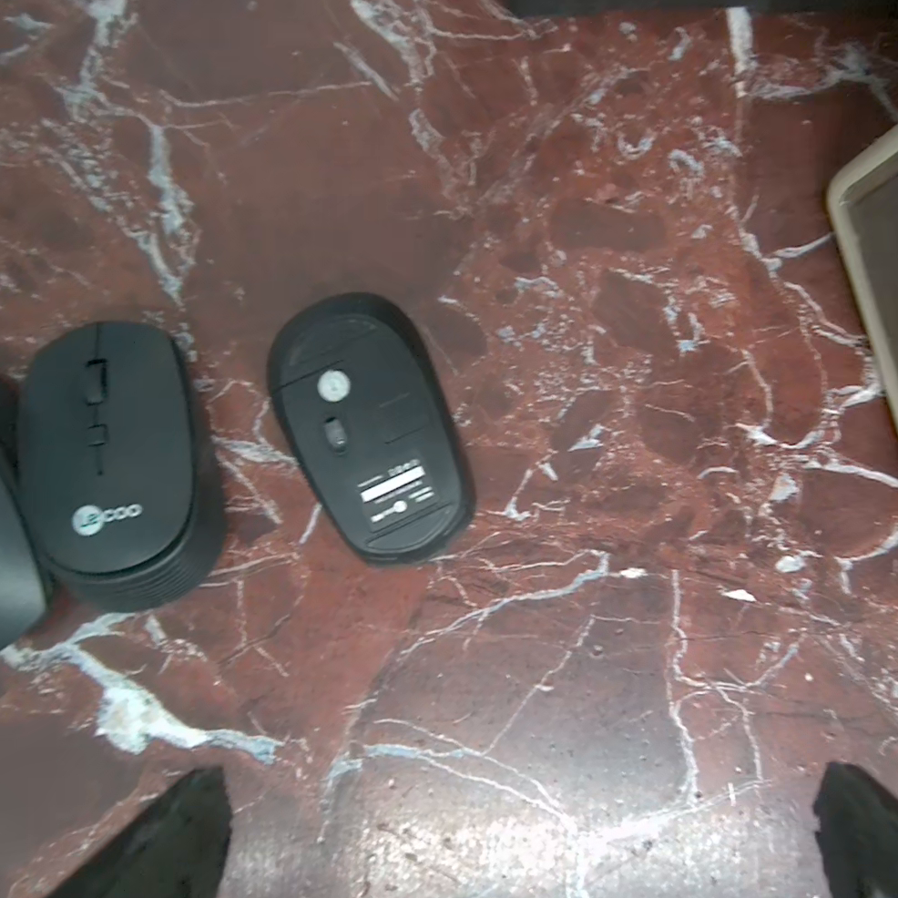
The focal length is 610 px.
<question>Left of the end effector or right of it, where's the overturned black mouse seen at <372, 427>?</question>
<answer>left</answer>
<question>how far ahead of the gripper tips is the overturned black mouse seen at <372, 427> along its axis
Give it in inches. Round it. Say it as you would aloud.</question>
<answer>five inches</answer>
